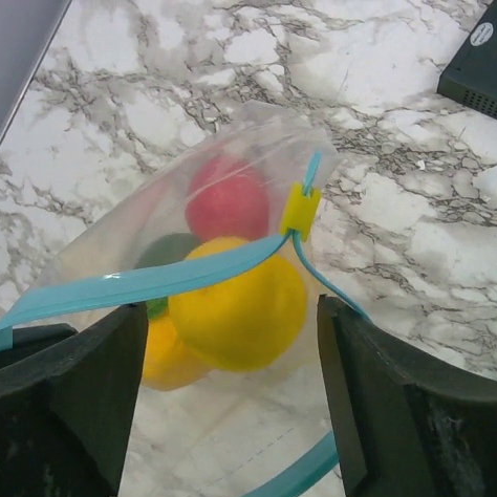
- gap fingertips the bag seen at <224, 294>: 6.8 cm
